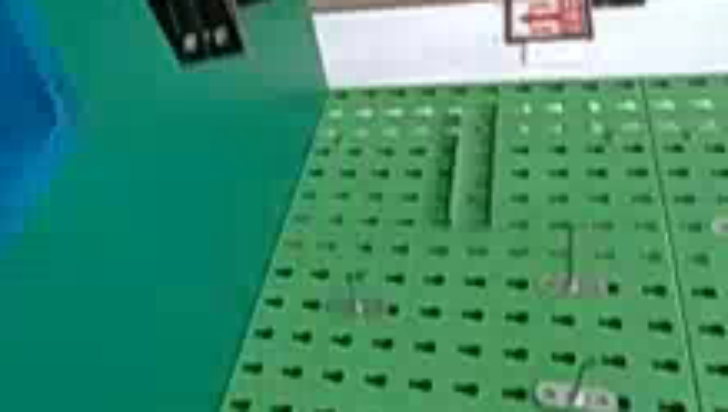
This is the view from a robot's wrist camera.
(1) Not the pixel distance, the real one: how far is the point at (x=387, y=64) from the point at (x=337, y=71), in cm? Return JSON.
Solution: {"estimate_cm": 10.8}
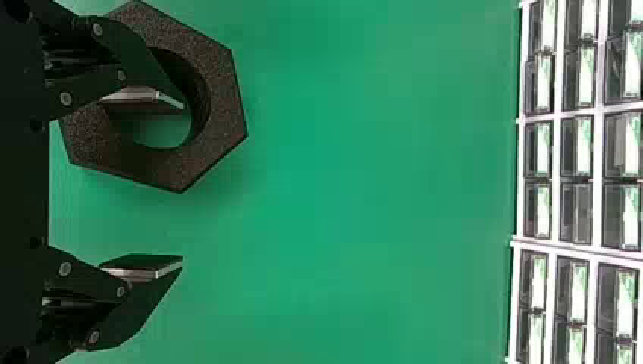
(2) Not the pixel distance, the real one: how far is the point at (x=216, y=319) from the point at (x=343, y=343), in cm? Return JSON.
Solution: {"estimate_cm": 12.8}
